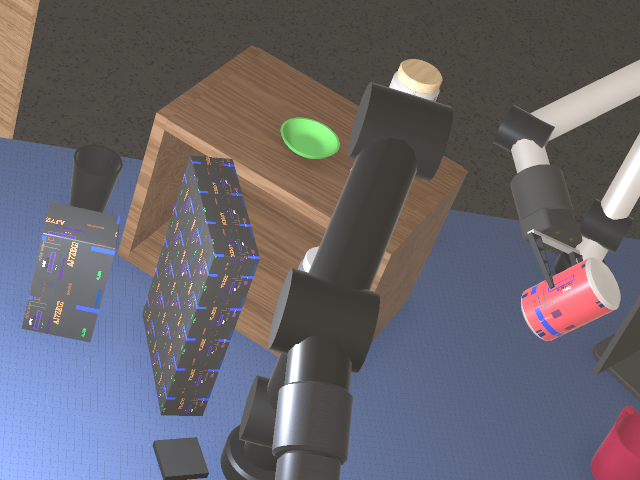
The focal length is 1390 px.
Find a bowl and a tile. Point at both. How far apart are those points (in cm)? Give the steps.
Bowl: at (309, 138), depth ≈ 182.0 cm
Tile: at (180, 459), depth ≈ 167.9 cm
Difference across the image ≈ 42.6 cm
Depth difference = 182.0 - 167.9 = 14.1 cm
Total distance = √(difference across the image² + depth difference²) = √(42.6² + 14.1²) = 44.9 cm
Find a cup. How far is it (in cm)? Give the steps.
Location: (94, 177)
Edges: (72, 172), (115, 182)
Size in the image = √((115 - 72)² + (182 - 172)²) = 44 px
Real size ≈ 5.9 cm
Distance from the camera = focal length × real size / size in the image = 1390 × 5.9 / 44 = 186.4 cm
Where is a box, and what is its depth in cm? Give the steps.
Location: (199, 285)
Edges: (162, 414), (235, 171)
Size in the image = √((235 - 162)² + (414 - 171)²) = 254 px
Real size ≈ 31.8 cm
Distance from the camera = focal length × real size / size in the image = 1390 × 31.8 / 254 = 174.0 cm
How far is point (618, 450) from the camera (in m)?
1.833
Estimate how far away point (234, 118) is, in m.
1.811
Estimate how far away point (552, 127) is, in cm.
191.2
